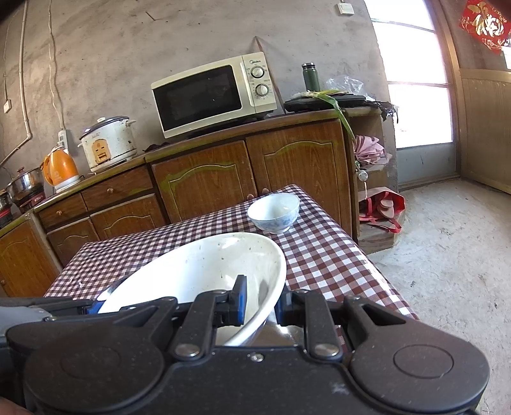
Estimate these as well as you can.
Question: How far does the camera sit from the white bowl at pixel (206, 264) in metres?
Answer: 0.190 m or so.

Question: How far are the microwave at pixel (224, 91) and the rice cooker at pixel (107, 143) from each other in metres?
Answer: Looks like 0.570 m.

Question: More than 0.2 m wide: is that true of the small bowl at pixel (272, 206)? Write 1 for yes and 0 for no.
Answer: 0

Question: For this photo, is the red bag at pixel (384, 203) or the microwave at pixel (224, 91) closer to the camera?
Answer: The microwave sits closer.

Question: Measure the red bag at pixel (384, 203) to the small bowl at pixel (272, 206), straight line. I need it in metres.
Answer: roughly 0.766 m

